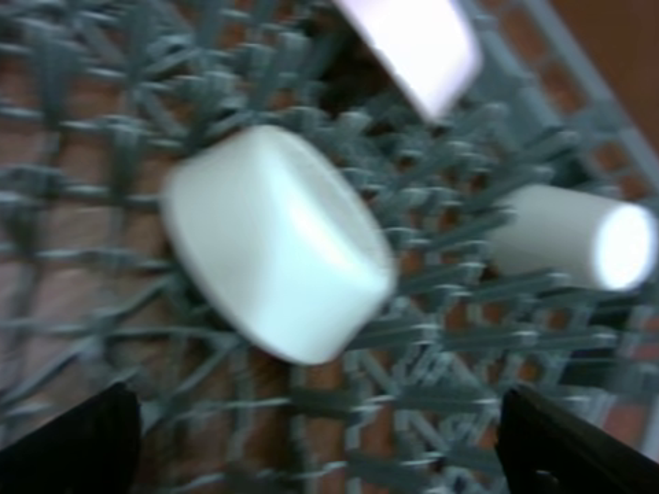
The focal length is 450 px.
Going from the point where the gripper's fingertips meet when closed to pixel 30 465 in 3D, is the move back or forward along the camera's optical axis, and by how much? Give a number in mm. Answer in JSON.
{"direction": "back", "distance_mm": 35}

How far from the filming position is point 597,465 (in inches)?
2.52

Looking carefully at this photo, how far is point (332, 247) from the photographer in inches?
7.60

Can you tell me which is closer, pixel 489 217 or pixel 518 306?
pixel 489 217

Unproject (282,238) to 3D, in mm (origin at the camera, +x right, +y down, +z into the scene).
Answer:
(-19, -4, 181)

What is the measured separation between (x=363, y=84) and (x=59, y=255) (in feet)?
0.721

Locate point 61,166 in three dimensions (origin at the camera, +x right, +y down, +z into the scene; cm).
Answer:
(-14.7, -4.4, 23.9)

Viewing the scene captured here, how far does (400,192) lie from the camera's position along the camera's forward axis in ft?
1.114

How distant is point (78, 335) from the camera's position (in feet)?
0.734

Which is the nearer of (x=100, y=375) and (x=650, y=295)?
(x=100, y=375)

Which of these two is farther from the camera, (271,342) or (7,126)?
(7,126)

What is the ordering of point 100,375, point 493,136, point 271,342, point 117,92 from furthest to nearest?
point 493,136, point 117,92, point 100,375, point 271,342

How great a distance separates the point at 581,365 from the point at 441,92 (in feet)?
0.860

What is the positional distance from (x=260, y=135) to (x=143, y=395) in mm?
148

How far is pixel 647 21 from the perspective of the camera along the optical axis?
438 millimetres

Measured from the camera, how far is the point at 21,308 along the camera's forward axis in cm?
21.6

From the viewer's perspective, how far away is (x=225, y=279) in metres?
0.169

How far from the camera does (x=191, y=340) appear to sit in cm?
25.1

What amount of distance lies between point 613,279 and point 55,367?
31.9 cm

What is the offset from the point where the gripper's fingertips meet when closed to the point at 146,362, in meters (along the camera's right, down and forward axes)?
(-0.095, 0.028, 0.140)

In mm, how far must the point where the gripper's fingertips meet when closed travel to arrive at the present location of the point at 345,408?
159

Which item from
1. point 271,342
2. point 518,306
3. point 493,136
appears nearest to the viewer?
point 271,342

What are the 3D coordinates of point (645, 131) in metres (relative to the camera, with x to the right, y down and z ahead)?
(0.340, -0.125, 0.483)

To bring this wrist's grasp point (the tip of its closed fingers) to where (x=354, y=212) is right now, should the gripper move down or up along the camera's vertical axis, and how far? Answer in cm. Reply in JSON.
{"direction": "up", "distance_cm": 5.2}

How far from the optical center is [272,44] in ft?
1.051

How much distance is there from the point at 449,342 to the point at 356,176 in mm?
134

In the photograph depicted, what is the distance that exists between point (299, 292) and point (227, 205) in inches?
1.80
